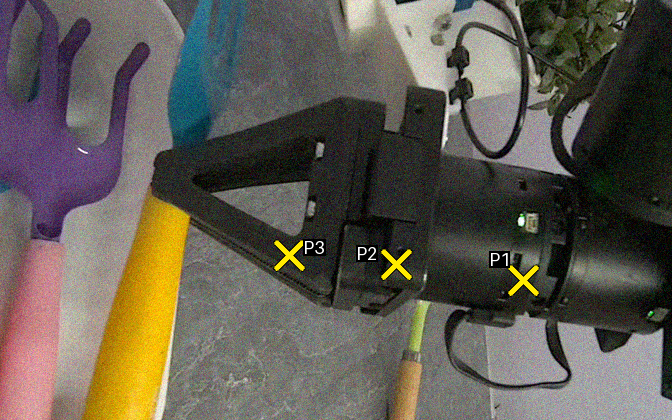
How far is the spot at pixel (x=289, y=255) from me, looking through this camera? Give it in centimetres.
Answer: 18.5 centimeters
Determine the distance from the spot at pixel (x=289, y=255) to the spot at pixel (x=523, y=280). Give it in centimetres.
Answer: 7.9 centimeters
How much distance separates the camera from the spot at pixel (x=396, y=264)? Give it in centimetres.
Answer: 17.0 centimeters
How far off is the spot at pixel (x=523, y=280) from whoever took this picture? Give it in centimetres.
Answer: 18.5 centimeters
